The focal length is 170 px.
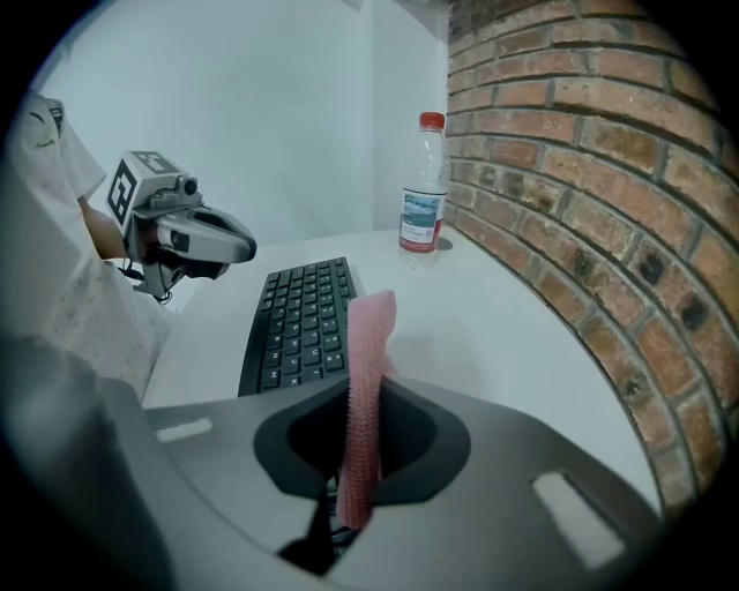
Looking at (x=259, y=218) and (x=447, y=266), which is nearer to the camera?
(x=447, y=266)

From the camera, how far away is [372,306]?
0.331 ft

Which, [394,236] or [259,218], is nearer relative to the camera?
[394,236]

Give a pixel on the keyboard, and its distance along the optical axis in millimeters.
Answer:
(299,323), 174 millimeters

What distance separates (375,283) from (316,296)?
94 mm

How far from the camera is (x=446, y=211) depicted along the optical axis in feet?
1.484

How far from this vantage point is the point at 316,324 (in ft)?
0.554

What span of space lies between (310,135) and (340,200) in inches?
7.73

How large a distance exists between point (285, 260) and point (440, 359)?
1.029 feet

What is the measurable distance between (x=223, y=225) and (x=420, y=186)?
0.820ft

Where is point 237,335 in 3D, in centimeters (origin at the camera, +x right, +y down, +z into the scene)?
(-17.4, 6.0, 18.9)

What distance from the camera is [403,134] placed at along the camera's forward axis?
1.217 ft

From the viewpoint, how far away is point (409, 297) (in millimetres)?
239

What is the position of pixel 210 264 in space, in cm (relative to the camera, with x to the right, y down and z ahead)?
(-19.3, -2.9, 16.5)

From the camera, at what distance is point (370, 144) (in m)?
0.383

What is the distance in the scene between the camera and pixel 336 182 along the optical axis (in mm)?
439

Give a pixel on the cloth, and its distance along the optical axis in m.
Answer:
(373, 328), 0.095 m

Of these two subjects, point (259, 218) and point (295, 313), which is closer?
point (295, 313)

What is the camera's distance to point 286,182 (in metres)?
0.417
